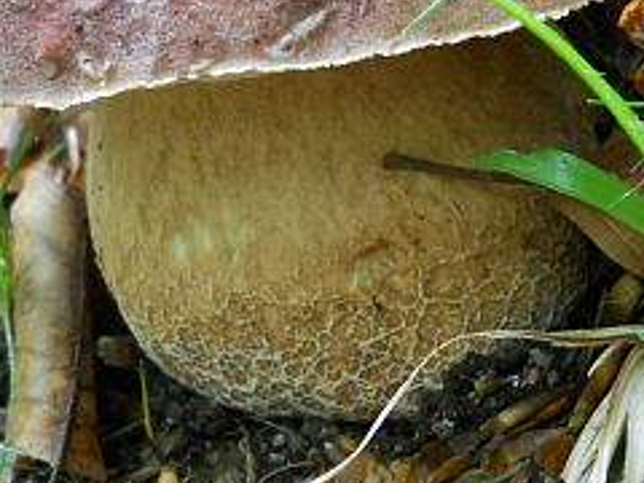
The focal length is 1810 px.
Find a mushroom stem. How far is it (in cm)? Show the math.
Location: (334, 224)
Edges: (103, 261), (591, 138)
Span in pixels = sqrt((591 - 103)^2 + (261 - 138)^2) = 503 px
Physical span ≈ 6.9 cm
Depth = focal length * physical span / span in pixels = 1810 * 6.9 / 503 = 24.8 cm
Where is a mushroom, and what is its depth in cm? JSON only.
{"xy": [248, 4], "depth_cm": 20.9}
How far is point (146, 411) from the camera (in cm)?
27.6
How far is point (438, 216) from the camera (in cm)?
24.6
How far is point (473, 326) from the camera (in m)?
0.25
